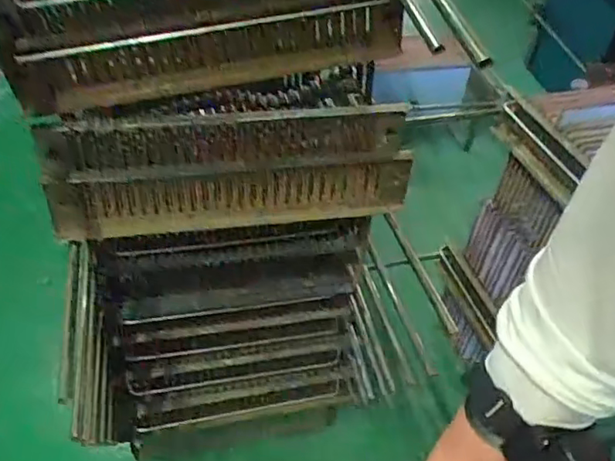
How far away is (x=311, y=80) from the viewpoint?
32.06 inches

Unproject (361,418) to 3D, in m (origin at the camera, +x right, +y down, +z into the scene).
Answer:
(0.103, 0.354, 1.127)

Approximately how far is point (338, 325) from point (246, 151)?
411 mm

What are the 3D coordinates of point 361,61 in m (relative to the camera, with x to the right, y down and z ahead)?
(0.068, -0.215, 0.760)

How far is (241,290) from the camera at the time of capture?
37.01 inches

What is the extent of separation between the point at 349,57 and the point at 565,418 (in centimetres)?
51.2

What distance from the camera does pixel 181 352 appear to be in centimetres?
94.4

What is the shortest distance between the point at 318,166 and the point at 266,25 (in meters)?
0.18

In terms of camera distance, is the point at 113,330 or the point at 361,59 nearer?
the point at 361,59

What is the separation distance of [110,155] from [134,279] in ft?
0.85

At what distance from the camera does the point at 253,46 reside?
2.186 feet

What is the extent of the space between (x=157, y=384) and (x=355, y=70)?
1.850 ft

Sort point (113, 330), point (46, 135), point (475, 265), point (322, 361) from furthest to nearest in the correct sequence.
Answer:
point (475, 265) > point (322, 361) > point (113, 330) > point (46, 135)

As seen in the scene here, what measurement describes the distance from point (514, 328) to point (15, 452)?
3.088 ft

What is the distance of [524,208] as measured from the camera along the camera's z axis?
107.9cm

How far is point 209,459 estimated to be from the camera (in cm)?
109.1

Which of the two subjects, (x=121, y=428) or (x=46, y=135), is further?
(x=121, y=428)

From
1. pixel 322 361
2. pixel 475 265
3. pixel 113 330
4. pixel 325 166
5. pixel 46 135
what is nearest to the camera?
pixel 46 135

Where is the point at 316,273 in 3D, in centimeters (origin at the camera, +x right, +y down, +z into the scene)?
(1.4, 6.9, 95.9)

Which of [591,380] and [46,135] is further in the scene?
[46,135]

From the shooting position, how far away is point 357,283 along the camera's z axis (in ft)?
3.23

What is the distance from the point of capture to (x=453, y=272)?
1.27m

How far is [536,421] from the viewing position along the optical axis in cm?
37.7
